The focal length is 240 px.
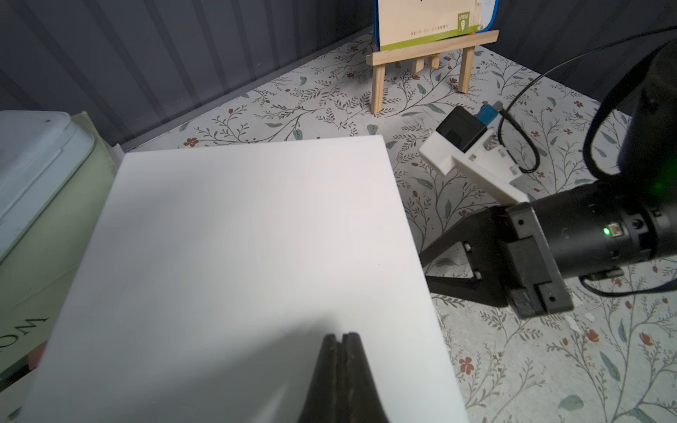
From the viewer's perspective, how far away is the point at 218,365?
95mm

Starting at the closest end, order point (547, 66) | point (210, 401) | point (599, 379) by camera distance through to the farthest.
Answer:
point (210, 401)
point (599, 379)
point (547, 66)

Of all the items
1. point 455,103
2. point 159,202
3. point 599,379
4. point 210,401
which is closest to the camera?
point 210,401

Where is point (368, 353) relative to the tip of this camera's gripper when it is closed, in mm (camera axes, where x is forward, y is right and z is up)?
(4, 12, -5)

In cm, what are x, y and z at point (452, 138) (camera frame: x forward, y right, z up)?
(18.9, 9.1, 5.4)

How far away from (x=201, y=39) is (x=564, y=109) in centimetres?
62.5

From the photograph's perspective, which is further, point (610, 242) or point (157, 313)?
point (610, 242)

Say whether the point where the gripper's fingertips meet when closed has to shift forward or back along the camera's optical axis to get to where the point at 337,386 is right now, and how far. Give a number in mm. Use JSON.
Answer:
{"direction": "back", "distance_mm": 25}

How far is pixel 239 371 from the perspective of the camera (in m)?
0.094

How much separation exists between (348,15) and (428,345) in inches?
24.53

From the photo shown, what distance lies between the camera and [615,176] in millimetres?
147

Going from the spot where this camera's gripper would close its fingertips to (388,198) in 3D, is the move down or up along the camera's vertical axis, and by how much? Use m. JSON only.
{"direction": "up", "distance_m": 0.057}

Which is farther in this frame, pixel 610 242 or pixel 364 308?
pixel 610 242

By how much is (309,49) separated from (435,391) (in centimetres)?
57.4

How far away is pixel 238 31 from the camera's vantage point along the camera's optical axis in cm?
38.8

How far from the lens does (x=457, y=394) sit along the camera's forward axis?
9.5 cm

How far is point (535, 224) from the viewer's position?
141mm

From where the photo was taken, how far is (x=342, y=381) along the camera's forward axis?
7.2cm

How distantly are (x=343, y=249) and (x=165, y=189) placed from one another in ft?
0.341

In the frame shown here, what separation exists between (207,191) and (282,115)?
285mm

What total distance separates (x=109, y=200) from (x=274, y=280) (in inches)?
3.95

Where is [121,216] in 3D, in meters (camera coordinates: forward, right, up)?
(0.123, -0.112, -0.003)

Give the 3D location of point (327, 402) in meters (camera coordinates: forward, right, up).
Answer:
(0.062, -0.003, -0.047)

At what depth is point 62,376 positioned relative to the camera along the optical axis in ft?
0.294

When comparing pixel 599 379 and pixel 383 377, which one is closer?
pixel 383 377

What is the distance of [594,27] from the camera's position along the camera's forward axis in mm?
440

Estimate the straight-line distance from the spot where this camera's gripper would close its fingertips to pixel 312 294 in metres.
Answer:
0.024
